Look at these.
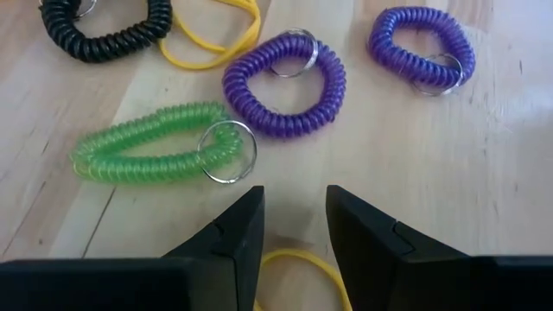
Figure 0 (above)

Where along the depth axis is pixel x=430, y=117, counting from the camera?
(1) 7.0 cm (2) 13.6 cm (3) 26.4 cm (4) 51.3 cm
2

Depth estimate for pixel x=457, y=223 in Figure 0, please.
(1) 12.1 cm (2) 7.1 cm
1

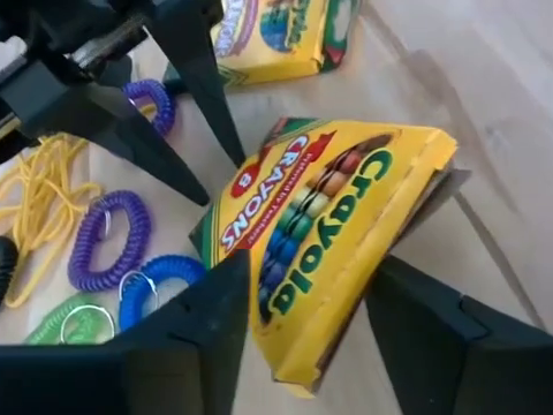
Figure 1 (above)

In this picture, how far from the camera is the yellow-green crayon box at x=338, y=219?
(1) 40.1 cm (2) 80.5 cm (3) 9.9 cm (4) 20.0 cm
3

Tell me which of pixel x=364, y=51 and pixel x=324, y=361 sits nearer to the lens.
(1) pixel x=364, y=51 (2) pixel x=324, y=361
2

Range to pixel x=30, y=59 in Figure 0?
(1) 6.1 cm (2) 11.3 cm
2

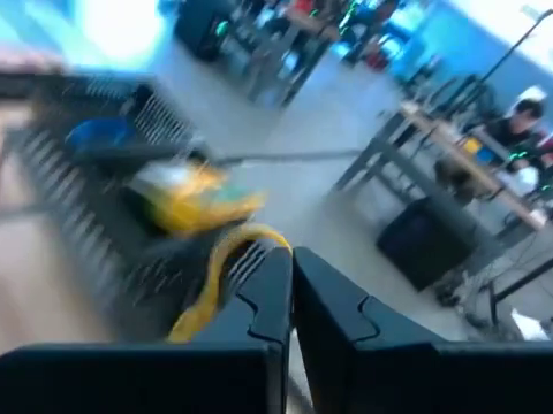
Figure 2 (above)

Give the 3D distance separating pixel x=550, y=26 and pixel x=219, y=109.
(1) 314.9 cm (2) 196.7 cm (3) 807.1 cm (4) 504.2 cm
1

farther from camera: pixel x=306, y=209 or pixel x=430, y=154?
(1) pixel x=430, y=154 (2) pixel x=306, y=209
1

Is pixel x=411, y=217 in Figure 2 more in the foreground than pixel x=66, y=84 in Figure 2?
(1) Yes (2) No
2

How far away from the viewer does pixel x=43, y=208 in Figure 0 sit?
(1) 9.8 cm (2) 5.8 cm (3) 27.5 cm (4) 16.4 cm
1

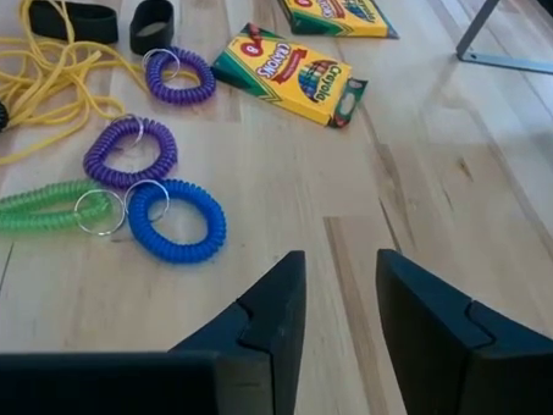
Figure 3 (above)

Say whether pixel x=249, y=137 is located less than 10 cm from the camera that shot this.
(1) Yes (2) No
2

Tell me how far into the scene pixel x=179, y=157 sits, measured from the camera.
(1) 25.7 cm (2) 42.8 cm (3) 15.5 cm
1

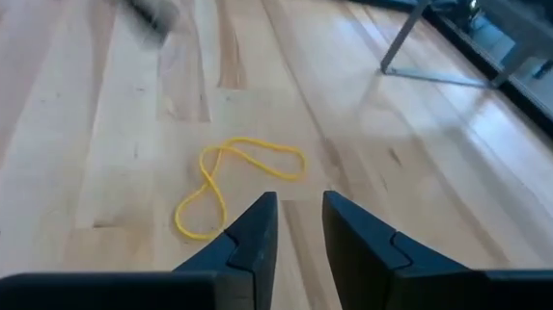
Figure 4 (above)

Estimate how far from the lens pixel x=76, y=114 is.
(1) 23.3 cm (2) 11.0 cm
1

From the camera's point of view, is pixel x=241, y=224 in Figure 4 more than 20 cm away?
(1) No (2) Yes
1

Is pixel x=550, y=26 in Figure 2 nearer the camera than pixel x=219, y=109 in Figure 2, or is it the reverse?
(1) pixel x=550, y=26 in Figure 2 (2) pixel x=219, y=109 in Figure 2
2

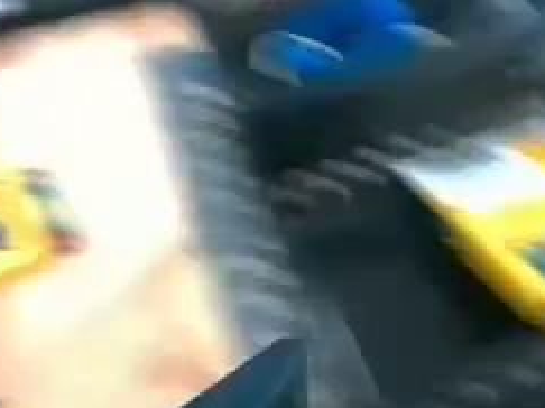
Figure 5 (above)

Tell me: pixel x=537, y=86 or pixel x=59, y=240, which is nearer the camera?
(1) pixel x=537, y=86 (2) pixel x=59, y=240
1

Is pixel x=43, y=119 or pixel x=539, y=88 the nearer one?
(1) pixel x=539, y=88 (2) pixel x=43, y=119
1

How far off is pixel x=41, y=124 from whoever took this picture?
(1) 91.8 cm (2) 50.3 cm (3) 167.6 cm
2

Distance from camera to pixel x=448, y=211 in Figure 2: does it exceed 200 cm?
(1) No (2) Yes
2

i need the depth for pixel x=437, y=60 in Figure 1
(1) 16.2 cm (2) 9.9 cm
1

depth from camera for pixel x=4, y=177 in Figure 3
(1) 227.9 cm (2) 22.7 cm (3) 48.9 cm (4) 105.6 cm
2

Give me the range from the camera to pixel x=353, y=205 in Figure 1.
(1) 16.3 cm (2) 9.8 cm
2

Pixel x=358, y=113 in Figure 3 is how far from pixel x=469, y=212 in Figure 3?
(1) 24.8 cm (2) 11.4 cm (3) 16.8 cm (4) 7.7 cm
2

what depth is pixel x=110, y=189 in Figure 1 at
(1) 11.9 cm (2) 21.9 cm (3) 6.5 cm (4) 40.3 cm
2

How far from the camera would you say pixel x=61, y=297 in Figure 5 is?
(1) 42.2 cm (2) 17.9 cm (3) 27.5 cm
1

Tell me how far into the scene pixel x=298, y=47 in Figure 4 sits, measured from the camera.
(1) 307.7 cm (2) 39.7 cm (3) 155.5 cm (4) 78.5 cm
2

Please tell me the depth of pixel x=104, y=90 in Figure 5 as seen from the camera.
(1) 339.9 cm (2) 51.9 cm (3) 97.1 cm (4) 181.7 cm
2

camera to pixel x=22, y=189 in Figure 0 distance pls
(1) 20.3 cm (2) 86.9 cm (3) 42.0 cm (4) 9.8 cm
4

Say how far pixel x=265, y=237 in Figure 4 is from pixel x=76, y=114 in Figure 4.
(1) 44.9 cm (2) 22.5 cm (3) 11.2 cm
2

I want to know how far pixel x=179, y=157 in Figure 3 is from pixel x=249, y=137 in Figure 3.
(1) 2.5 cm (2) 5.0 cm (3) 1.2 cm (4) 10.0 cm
2

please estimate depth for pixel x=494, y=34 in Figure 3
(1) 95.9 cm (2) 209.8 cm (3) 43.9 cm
3

